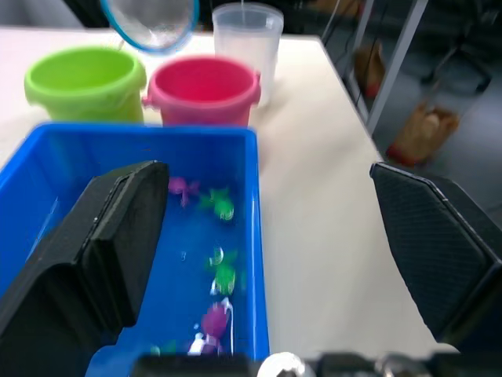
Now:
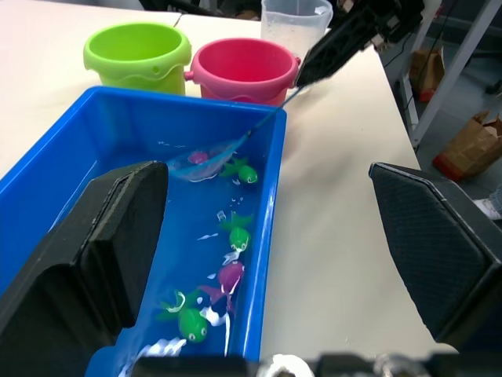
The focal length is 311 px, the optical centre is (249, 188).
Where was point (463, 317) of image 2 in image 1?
on the gripper
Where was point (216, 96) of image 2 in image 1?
[179, 121]
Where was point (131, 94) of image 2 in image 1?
[86, 128]
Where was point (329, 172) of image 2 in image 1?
[301, 183]
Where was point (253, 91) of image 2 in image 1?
[217, 112]
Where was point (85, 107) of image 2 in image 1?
[34, 148]
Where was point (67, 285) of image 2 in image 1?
on the gripper
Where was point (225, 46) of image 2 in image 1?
[180, 67]
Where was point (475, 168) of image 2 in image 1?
[425, 154]
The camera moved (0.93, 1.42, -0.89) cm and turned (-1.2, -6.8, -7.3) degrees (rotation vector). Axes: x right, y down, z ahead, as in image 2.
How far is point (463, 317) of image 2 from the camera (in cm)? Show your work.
In image 1: it moves with the camera, so can't triangulate
Depth by eye ≈ 6.0 cm
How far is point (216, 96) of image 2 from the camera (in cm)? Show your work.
In image 1: (179, 121)
Lens distortion: small
Corrected for the turn = (179, 121) rotated by (1.2, 6.8, 7.3) degrees = (226, 109)
Parallax in y = 109 - 96 = 13 px
Pixels from centre = 109 - 188 = -79 px
Depth = (focal length · move down - pixels from centre · move ahead) / parallax = (311 · 1.42 - (-79) · (-0.89)) / 13 = (441.62 - 70.31) / 13 = 371.31 / 13 = 28.6 cm
